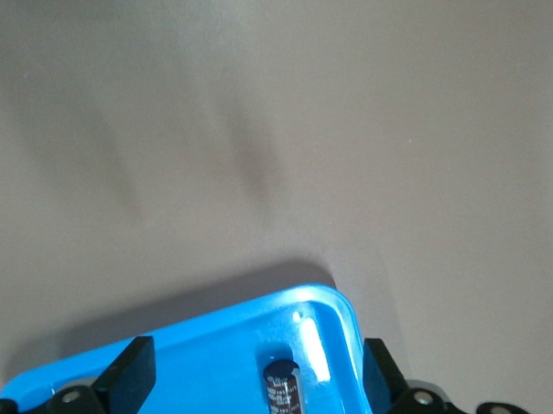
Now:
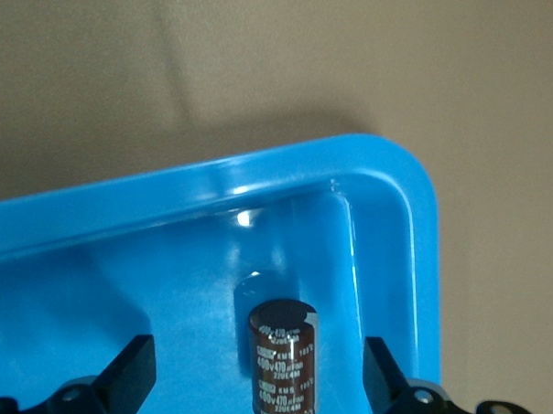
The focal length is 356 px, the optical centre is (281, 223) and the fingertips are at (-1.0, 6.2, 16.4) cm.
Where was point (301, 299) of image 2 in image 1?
[294, 360]
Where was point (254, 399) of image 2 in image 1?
out of view
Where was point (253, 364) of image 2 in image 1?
[267, 397]
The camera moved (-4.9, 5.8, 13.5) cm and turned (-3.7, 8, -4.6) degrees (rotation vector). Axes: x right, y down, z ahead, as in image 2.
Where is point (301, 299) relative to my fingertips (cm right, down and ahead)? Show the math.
Match in image 1: (294, 360)
Lens distortion: small
Without the rotation = (294, 360) rotated by (3.7, -8, 4.6) degrees = (234, 334)
Shift in x = 234 - 301 = -67 px
Pixels from centre = 234 - 281 = -47 px
Depth = (focal length · move right - pixels from centre · move ahead) / shift = (356 · (-4.9) - (-47) · 13.5) / (-67) = (-1744.4 - (-634.5)) / (-67) = -1109.9 / (-67) = 16.6 cm
Right of the camera = (x - centre x) · depth / focal length = (301 - 281) · 16.6 / 356 = 0.9 cm
Down from the camera = (y - centre y) · depth / focal length = (299 - 223) · 16.6 / 356 = 3.5 cm
Offset = (right, down, depth) - fingertips = (0.9, 3.5, 16.6) - (-1.0, 6.2, 16.4) = (1.9, -2.7, 0.2) cm
Between the fingers? no
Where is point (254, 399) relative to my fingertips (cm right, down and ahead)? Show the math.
Match in image 1: out of view, so can't triangulate
Estimated depth ≈ 15.1 cm
Right of the camera = (x - centre x) · depth / focal length = (254 - 281) · 15.1 / 356 = -1.1 cm
Down from the camera = (y - centre y) · depth / focal length = (399 - 223) · 15.1 / 356 = 7.5 cm
Offset = (right, down, depth) - fingertips = (-1.1, 7.5, 15.1) - (-1.0, 6.2, 16.4) = (-0.1, 1.3, -1.3) cm
Between the fingers? maybe
